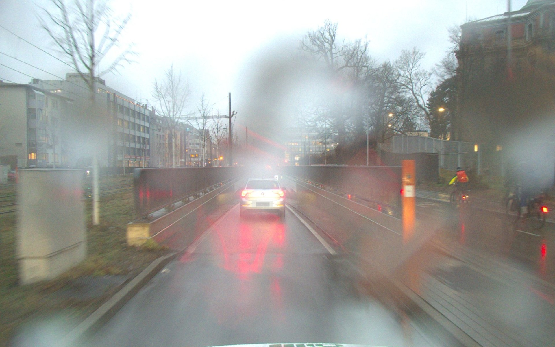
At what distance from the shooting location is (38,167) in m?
5.89

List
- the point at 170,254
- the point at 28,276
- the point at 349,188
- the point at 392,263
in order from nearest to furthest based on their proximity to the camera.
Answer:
the point at 28,276, the point at 392,263, the point at 170,254, the point at 349,188

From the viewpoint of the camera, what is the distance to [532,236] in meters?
12.3

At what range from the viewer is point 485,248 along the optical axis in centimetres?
856

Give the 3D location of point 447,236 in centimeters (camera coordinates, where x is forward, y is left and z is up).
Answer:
(900, -319, -121)

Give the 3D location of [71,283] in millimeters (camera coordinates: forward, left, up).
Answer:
(5915, 2671, -1365)

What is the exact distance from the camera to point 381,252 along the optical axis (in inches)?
330

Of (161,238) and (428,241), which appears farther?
(161,238)

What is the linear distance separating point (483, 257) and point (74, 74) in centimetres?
885

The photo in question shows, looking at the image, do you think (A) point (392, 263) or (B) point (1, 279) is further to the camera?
(A) point (392, 263)

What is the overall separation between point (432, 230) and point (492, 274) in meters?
3.85

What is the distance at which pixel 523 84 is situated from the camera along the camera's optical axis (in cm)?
6301

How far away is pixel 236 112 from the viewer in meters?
56.9

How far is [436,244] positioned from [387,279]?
218cm

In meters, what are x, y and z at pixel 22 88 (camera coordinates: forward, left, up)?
(72.20, 40.05, 12.19)

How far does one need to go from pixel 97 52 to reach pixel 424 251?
26.9 feet

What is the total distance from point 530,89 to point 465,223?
53821 millimetres

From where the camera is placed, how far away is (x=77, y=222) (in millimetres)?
6788

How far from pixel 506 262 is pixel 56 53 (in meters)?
9.78

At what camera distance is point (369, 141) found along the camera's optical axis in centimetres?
4371

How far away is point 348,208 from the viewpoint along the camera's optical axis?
14.9 meters

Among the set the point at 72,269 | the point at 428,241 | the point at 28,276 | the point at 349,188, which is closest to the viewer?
the point at 28,276

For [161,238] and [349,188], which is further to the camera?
[349,188]
